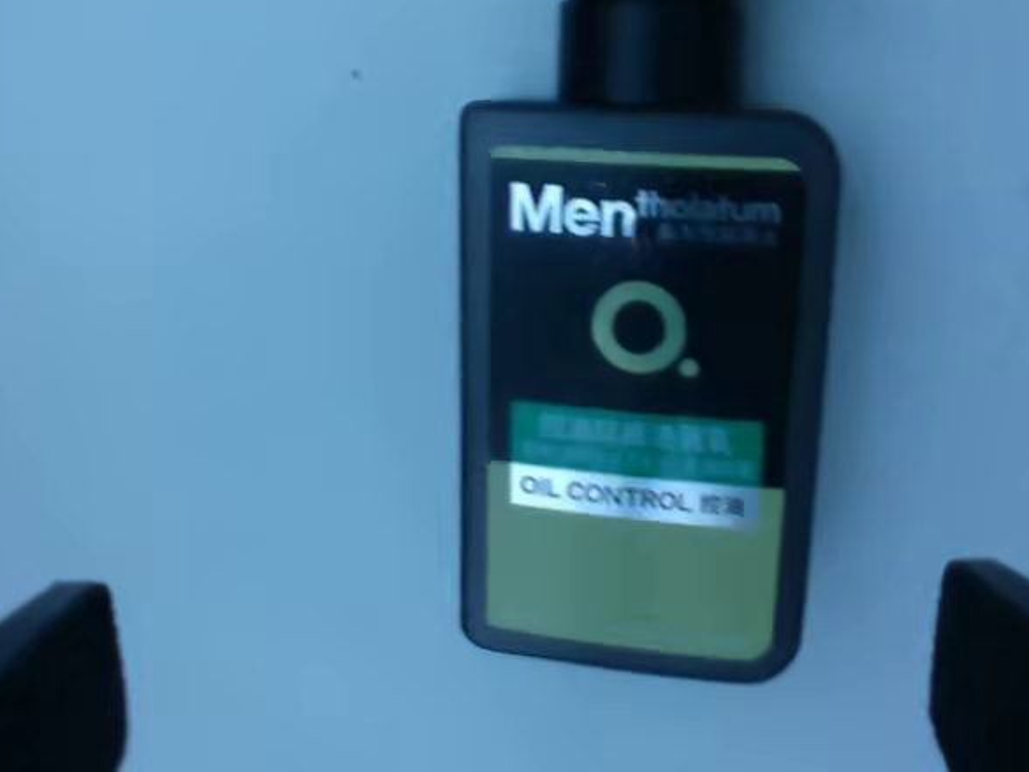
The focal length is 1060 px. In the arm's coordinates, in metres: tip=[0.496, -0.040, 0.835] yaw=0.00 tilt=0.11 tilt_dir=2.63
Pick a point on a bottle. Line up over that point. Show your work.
Bottle: pixel (642, 386)
Going straight down, the gripper lands at: (548, 411)
Error right in the image ≈ 0.015 m
Error up in the image ≈ 0.006 m
Image right, in the arm's axes = (cos(yaw), sin(yaw)) = (cos(0.00), sin(0.00)) = (1.000, 0.000)
Image up, in the arm's axes = (-sin(yaw), cos(yaw)) = (0.000, 1.000)
Move = error right * image right + error up * image up = 0.015 * (1.000, 0.000) + 0.006 * (0.000, 1.000) = (0.015, 0.006) m
Goal = tip + move = (0.496, -0.040) + (0.015, 0.006) = (0.511, -0.034) m
Distance to move = sqrt(0.015^2 + 0.006^2) = 0.016 m
Lined up before moving (within 0.02 m)? 0.016 < 0.02, so yes
